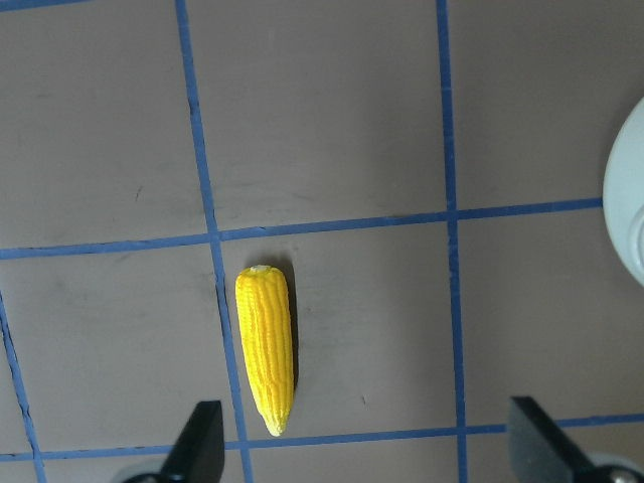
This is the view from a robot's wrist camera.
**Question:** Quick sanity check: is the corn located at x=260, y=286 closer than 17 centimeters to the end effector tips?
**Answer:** no

